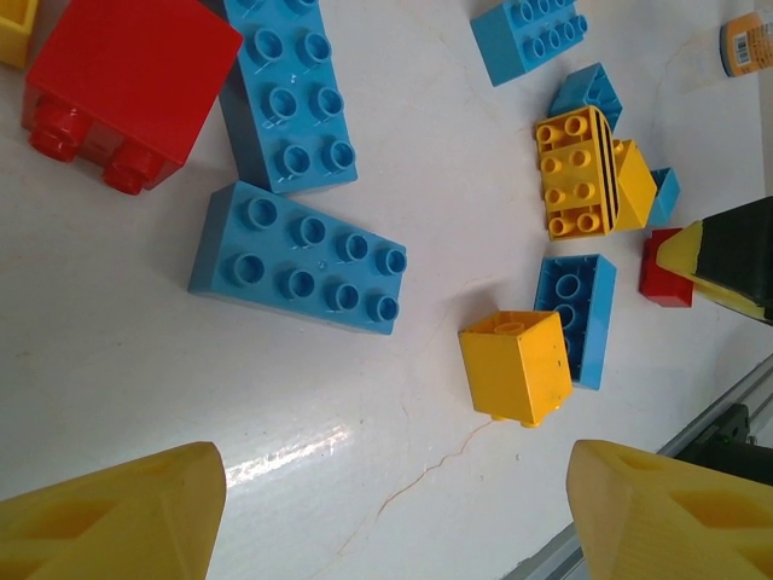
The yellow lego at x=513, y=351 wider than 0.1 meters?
No.
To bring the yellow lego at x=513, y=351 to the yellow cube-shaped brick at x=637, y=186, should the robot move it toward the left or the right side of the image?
Right.
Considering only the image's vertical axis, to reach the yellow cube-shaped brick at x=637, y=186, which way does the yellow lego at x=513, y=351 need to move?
Up.
